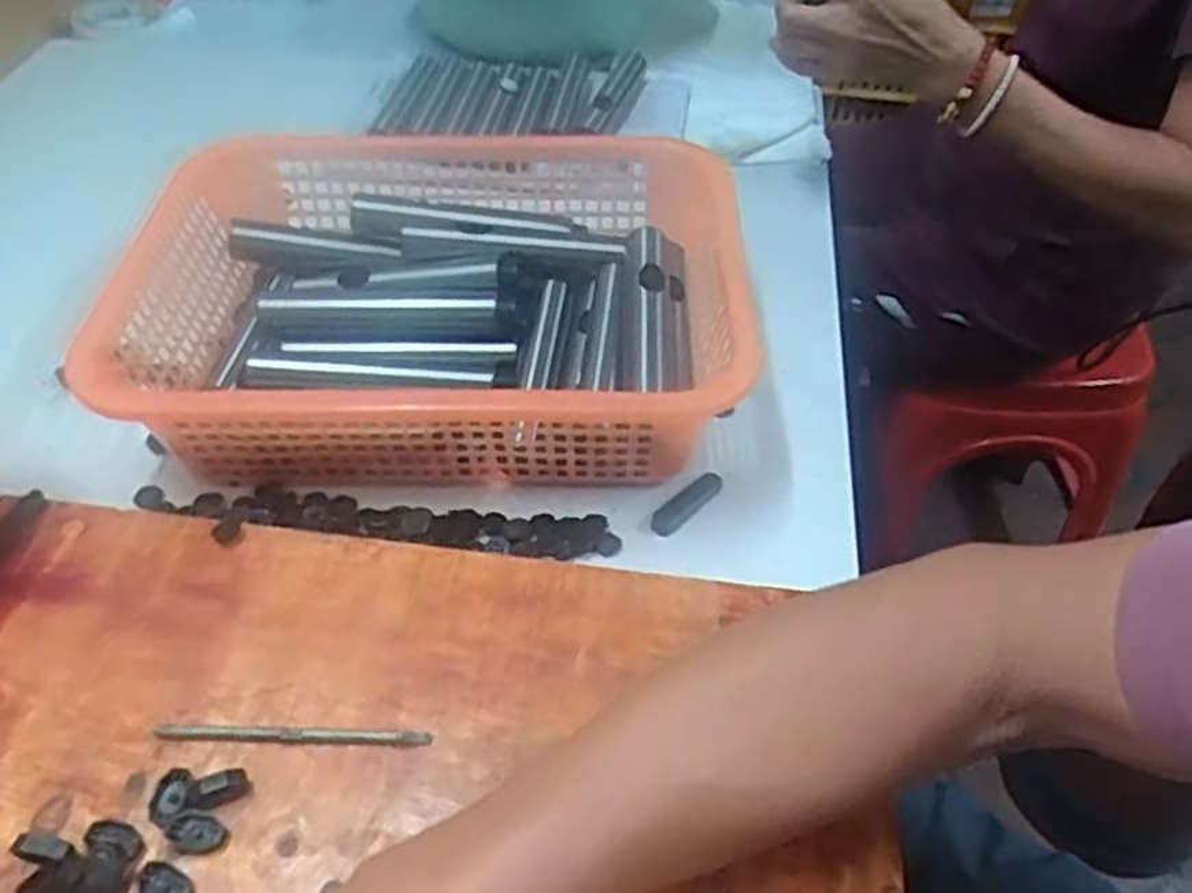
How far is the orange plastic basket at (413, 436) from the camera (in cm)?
53.9
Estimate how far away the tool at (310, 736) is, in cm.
39.0
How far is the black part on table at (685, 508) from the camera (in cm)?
49.1
